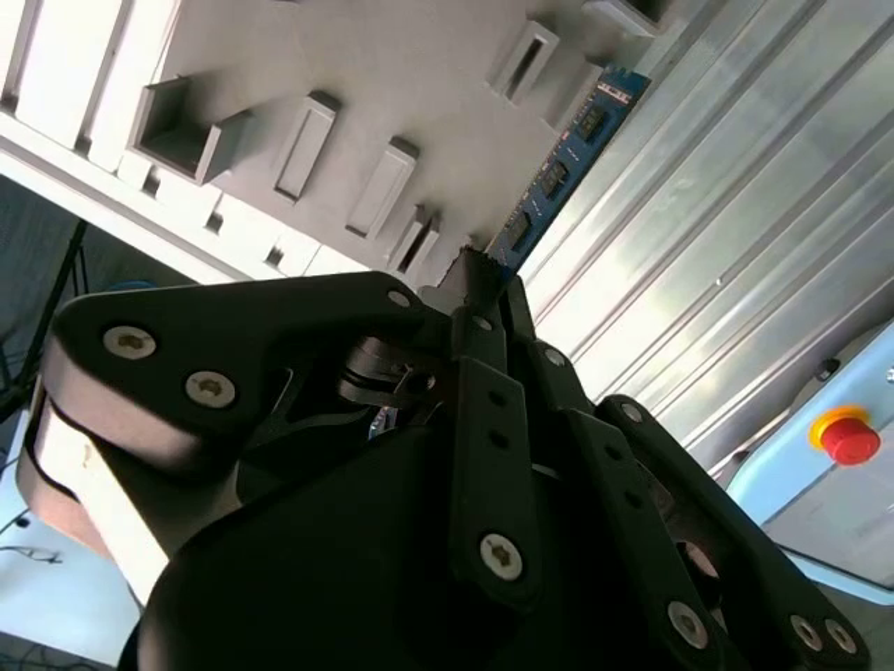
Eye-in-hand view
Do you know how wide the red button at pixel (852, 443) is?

My estimate is 2.9 centimetres.

